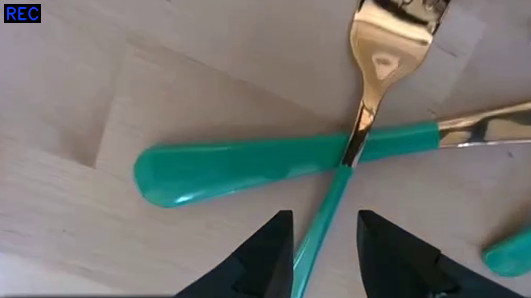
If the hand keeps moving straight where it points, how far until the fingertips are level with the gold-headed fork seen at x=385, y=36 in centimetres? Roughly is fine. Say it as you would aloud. Two centimetres.
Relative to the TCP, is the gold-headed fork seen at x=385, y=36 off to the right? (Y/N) Y.
